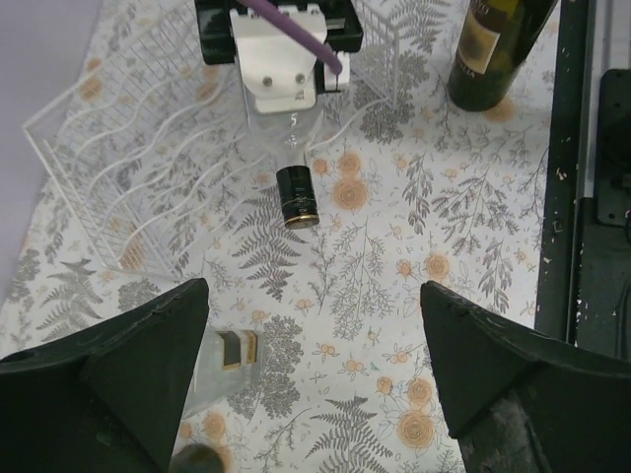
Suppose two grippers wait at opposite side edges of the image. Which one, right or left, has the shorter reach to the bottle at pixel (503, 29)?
right
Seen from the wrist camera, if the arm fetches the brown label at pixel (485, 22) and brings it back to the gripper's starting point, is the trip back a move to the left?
yes
